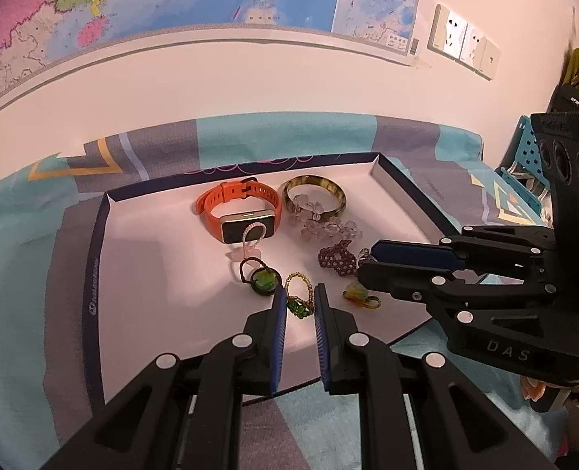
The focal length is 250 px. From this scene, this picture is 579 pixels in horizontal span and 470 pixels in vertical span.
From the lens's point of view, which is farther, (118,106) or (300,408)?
(118,106)

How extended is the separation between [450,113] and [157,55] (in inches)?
19.96

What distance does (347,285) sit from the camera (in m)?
0.182

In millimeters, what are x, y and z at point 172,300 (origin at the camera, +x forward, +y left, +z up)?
(155, 81, -45)

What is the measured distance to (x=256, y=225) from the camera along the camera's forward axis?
177mm

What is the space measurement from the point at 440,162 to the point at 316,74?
25.1 cm

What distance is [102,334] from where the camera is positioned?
11.4 cm

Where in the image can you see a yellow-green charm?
(359, 294)

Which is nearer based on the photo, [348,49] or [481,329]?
[481,329]

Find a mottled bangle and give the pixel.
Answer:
(315, 194)

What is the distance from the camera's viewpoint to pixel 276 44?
0.223 meters

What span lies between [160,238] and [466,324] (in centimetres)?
21.0

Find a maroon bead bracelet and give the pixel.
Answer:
(337, 257)

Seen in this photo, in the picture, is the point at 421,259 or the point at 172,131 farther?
the point at 172,131

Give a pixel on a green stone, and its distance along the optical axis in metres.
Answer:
[297,305], 0.130 metres

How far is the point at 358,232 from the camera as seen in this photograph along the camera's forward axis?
0.206 meters

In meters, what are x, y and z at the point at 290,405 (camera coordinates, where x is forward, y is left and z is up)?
(0.121, 0.000, -0.100)

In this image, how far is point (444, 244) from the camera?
13.2 cm

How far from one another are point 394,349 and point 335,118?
0.941 feet

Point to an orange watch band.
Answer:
(239, 206)

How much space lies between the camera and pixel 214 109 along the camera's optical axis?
0.841ft

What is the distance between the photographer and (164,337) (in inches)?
5.38

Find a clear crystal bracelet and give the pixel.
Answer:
[329,227]
